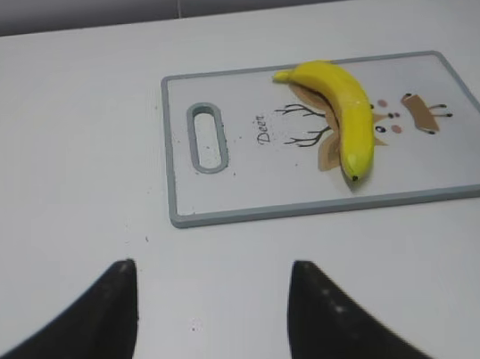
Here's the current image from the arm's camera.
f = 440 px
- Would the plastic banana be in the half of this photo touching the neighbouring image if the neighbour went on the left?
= no
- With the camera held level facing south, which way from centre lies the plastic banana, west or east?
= west
